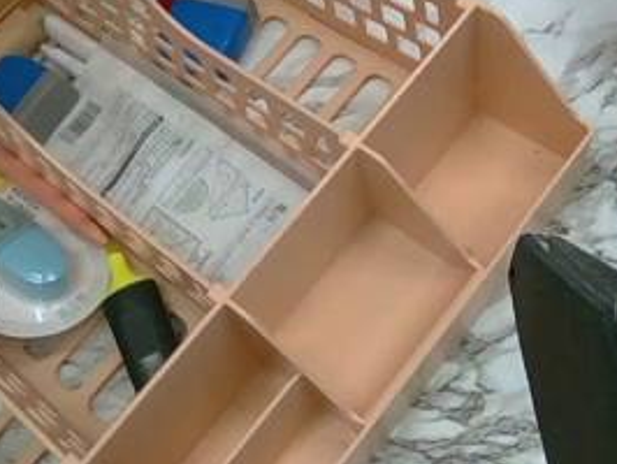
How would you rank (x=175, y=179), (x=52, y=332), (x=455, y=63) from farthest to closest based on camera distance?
(x=175, y=179) > (x=52, y=332) > (x=455, y=63)

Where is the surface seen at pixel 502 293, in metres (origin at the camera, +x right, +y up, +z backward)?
(0.087, -0.027, -0.418)

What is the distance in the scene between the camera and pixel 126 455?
346 mm

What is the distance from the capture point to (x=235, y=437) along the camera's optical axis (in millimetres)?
394

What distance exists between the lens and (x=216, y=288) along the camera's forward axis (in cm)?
34.5

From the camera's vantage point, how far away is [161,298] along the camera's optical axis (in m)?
0.427

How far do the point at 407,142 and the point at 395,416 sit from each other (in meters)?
0.117

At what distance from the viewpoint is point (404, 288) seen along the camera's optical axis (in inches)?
15.93

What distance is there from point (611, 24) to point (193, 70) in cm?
21.6

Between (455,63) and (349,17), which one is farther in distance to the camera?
(349,17)

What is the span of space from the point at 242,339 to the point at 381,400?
0.060 m

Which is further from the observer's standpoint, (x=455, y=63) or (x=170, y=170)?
(x=170, y=170)

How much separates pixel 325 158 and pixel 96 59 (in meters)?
0.162

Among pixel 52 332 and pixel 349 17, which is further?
pixel 349 17

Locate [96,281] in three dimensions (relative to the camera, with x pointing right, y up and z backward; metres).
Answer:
(-0.101, -0.023, -0.434)

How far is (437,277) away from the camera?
0.403m

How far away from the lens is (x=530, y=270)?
0.471 feet

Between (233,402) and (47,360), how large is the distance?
0.330 feet

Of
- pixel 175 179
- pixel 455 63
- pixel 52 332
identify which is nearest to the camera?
pixel 455 63

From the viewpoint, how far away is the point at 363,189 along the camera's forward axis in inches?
15.28

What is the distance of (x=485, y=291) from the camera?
0.395 meters

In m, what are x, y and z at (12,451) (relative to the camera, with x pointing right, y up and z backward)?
(-0.136, -0.100, -0.425)

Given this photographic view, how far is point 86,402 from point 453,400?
0.166 meters
